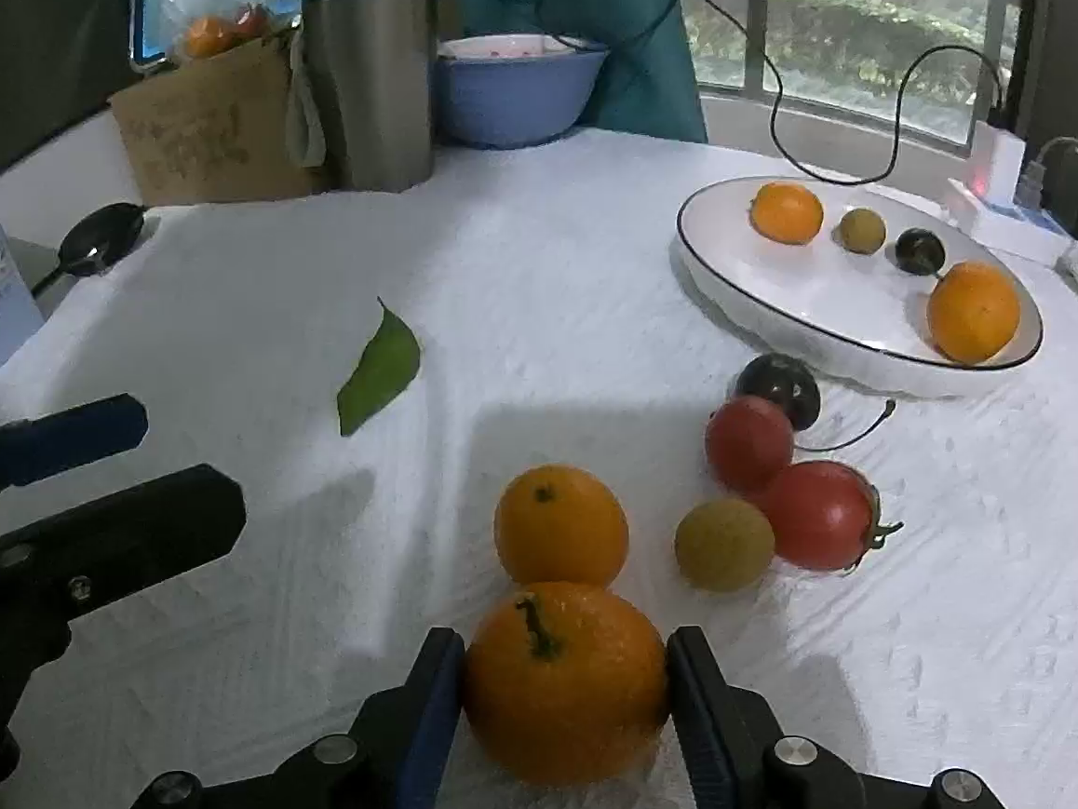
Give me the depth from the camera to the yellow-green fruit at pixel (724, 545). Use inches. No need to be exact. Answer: About 5 in.
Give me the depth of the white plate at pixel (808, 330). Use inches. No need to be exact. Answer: About 7 in.
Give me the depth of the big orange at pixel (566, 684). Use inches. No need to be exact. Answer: About 4 in.
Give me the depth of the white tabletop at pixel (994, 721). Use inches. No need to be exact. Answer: About 4 in.
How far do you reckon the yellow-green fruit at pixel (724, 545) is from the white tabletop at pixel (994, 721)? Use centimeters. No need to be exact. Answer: About 9 cm.
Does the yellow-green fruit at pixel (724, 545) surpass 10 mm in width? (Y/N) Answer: Y.
